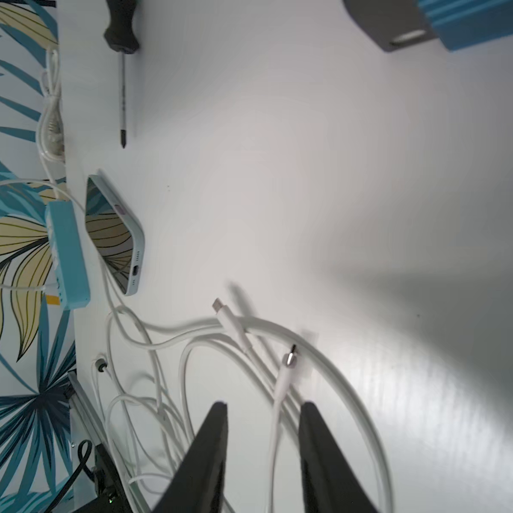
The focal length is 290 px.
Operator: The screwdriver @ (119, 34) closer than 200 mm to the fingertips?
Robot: no
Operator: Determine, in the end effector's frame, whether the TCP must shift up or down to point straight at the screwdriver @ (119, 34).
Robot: up
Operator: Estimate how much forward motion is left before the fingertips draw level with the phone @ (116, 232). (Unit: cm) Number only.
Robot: 21.6
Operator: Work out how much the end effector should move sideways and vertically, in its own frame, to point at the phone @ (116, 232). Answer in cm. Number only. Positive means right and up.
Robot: [-15.5, -2.9]
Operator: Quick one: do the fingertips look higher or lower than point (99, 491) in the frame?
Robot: higher
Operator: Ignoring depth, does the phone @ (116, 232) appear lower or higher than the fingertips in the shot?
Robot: higher
